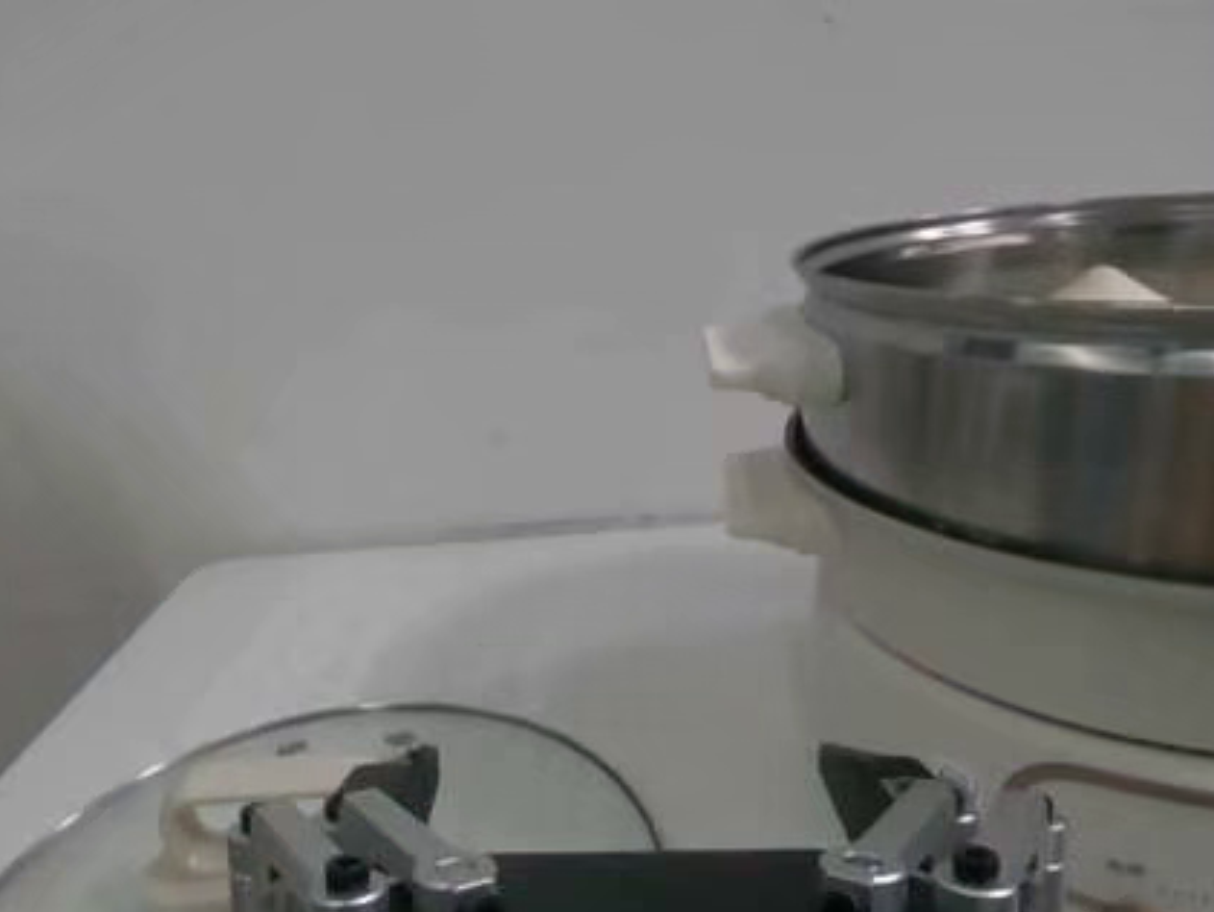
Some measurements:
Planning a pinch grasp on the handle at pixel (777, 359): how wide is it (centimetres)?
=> 4.7cm
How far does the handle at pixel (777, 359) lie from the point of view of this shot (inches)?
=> The camera is 13.0in from the handle at pixel (777, 359).
